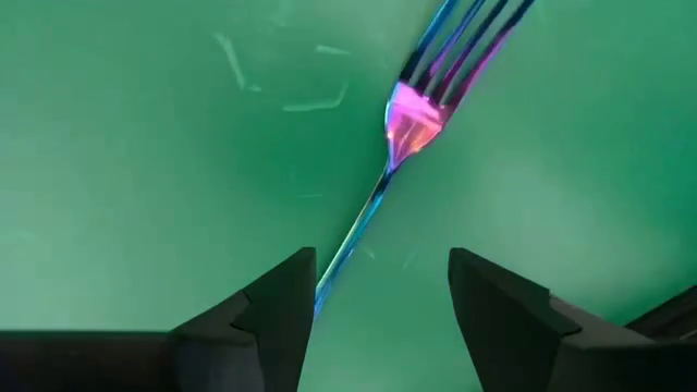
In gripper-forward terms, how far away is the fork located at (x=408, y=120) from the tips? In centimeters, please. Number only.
2.9
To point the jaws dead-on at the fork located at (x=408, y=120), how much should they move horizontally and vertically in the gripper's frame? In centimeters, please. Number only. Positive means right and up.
1.0, 3.8
